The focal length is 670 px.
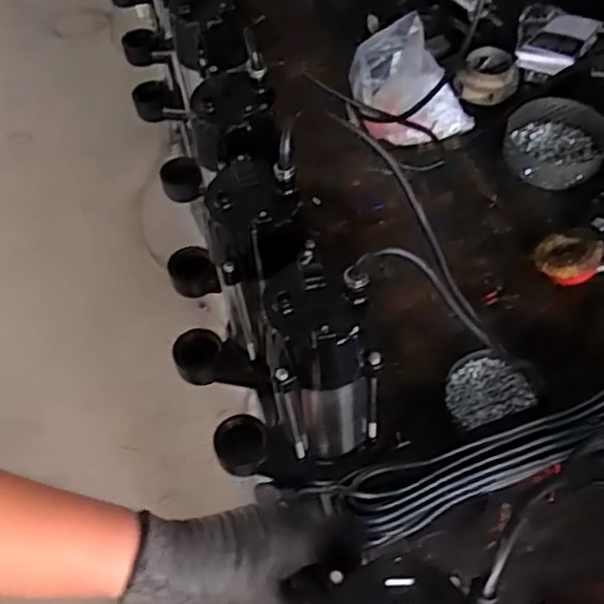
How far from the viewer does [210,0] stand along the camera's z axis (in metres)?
0.751

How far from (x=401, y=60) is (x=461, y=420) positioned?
0.509m

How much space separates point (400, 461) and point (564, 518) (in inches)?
6.63

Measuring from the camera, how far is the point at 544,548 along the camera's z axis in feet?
2.032

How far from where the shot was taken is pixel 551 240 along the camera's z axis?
0.807 metres

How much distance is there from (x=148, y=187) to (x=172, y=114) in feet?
3.974

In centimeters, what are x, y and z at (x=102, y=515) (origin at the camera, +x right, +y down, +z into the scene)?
(-12.2, 13.0, 40.5)

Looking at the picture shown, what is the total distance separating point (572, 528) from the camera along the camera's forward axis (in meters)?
0.629

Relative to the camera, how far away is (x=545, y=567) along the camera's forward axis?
0.609 meters

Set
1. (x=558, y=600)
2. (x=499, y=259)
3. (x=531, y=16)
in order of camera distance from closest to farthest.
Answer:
(x=558, y=600) < (x=499, y=259) < (x=531, y=16)

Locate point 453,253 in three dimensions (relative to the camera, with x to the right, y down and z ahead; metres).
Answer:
(0.192, -0.061, 0.852)

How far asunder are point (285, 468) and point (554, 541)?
0.266m

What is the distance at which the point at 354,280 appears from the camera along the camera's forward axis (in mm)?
502

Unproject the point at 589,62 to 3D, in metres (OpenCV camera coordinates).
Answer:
(0.417, -0.346, 0.996)

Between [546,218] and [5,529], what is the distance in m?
0.713

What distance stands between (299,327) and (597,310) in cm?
44.3

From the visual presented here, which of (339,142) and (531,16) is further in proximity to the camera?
(531,16)

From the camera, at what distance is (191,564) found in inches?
15.91

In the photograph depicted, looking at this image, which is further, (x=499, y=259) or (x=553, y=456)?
(x=499, y=259)

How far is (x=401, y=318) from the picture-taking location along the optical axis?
2.567 feet

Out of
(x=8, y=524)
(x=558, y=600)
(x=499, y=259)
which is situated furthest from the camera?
(x=499, y=259)

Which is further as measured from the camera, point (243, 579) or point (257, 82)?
point (257, 82)

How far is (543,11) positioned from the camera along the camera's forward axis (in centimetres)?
106.4
